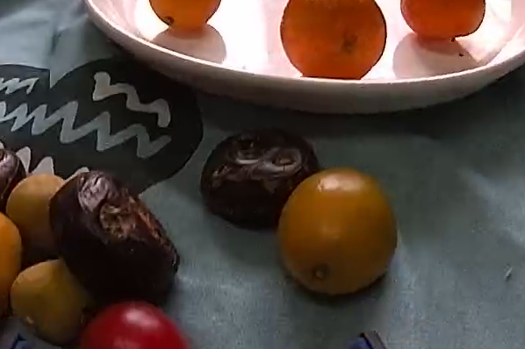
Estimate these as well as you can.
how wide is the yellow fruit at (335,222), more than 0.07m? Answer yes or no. no
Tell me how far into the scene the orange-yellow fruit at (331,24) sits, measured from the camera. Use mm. 200mm
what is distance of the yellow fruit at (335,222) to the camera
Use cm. 15.0cm
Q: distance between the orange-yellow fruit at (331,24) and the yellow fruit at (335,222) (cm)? 9.2cm
